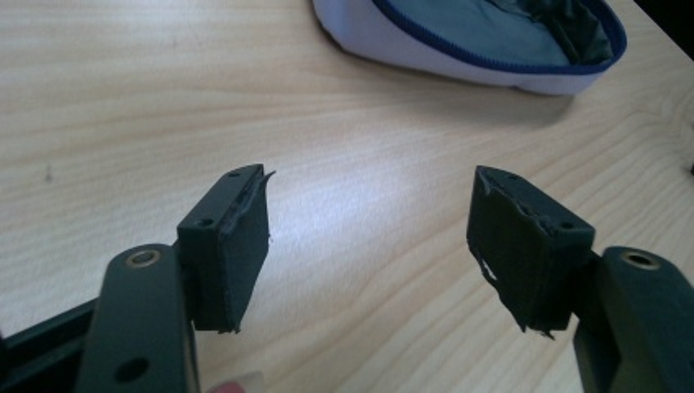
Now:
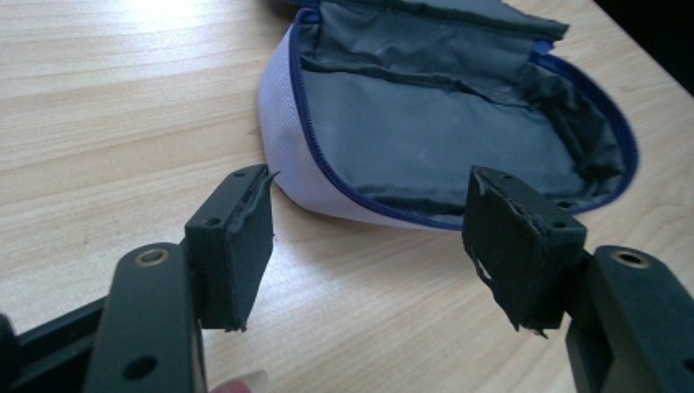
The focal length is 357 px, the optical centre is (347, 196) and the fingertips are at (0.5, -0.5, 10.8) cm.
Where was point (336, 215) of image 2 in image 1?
[376, 57]
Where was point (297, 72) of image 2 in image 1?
out of view
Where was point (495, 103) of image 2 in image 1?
[503, 10]
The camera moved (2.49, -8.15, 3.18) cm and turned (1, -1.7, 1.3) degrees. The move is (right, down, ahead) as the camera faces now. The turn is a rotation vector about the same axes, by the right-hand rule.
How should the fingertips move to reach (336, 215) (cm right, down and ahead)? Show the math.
Match in image 1: (376, 57)
Lens distortion: small
Without the rotation = (376, 57) rotated by (-1, 1.7, -1.3) degrees = (383, 63)
Shift in y = 63 - 215 = -152 px
Pixels from centre = 63 - 196 = -133 px
Depth = (focal length · move down - pixels from centre · move ahead) / shift = (357 · (-8.15) - (-133) · 3.18) / (-152) = (-2909.55 - (-422.94)) / (-152) = -2486.61 / (-152) = 16.4 cm
Right of the camera = (x - centre x) · depth / focal length = (336 - 347) · 16.4 / 357 = -0.5 cm
Down from the camera = (y - centre y) · depth / focal length = (215 - 196) · 16.4 / 357 = 0.9 cm
Offset = (right, down, depth) - fingertips = (-0.5, 0.9, 16.4) - (0.5, -0.5, 10.8) = (-1.0, 1.4, 5.6) cm
Between the fingers? no
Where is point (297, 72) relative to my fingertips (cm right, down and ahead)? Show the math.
Match in image 1: out of view, so can't triangulate
Estimated depth ≈ 15.0 cm
Right of the camera = (x - centre x) · depth / focal length = (297 - 347) · 15.0 / 357 = -2.1 cm
Down from the camera = (y - centre y) · depth / focal length = (72 - 196) · 15.0 / 357 = -5.2 cm
Offset = (right, down, depth) - fingertips = (-2.1, -5.2, 15.0) - (0.5, -0.5, 10.8) = (-2.6, -4.7, 4.2) cm
Between the fingers? no
